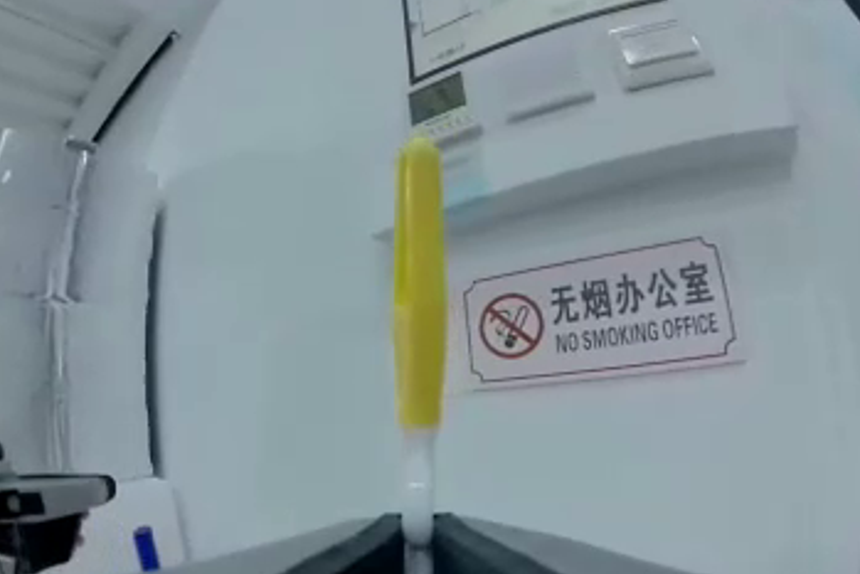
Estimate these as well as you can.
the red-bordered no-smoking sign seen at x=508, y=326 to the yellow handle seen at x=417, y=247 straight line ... 27.6 centimeters
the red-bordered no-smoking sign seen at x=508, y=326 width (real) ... 6.2 centimeters
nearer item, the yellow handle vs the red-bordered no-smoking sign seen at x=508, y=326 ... the yellow handle
